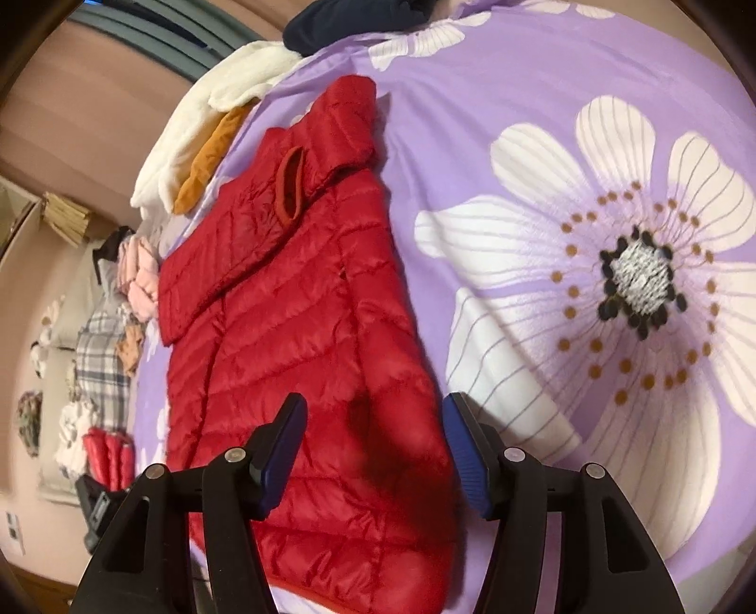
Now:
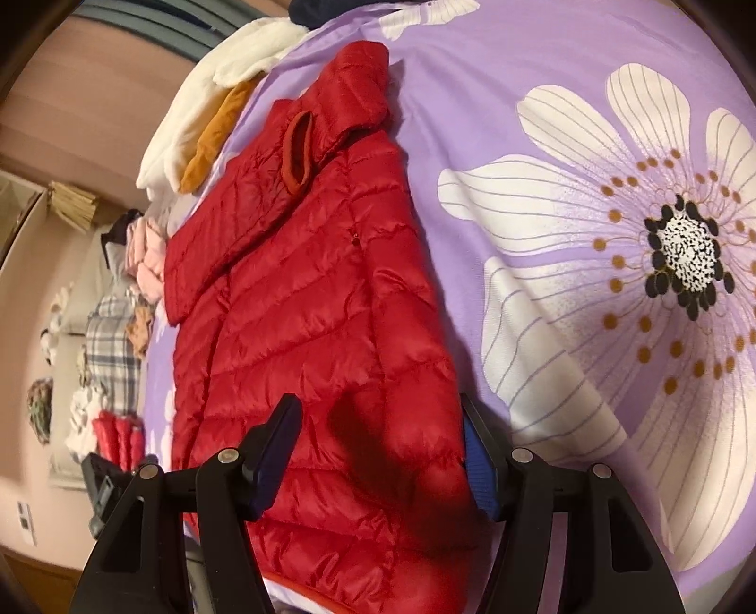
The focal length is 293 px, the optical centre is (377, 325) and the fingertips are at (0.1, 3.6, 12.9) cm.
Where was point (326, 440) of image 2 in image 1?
[318, 451]
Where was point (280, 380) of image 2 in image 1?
[275, 399]
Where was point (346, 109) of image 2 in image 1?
[335, 147]
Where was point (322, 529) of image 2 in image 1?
[316, 531]
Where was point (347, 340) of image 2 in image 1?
[336, 364]
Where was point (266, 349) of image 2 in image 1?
[262, 371]
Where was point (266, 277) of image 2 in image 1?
[260, 305]
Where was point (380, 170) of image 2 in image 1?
[364, 208]
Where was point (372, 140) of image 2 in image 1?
[358, 178]
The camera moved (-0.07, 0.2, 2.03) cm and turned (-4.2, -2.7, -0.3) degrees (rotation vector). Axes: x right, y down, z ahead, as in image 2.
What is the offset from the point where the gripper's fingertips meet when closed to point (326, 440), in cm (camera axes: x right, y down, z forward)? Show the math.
Match in image 1: (318, 451)
Lens distortion: too large to triangulate
Depth by eye: about 12.9 cm
Right of the camera: about -2.4 cm
Down from the camera: about 5.4 cm
From the fingertips = (right, down, depth) - fingertips = (-2.4, 5.4, 12.9) - (0.1, 3.6, 12.9) = (-2.5, 1.8, 0.0) cm
Is that point where the fingertips would close? maybe
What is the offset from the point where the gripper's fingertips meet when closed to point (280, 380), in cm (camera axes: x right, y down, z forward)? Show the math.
Match in image 1: (275, 399)
Lens distortion: too large to triangulate
Depth by eye: about 16.4 cm
Right of the camera: about -5.8 cm
Down from the camera: about 3.3 cm
From the fingertips = (right, down, depth) - fingertips = (-5.8, 3.3, 16.4) - (0.1, 3.6, 12.9) = (-5.9, -0.3, 3.5) cm
Is that point where the fingertips would close? no
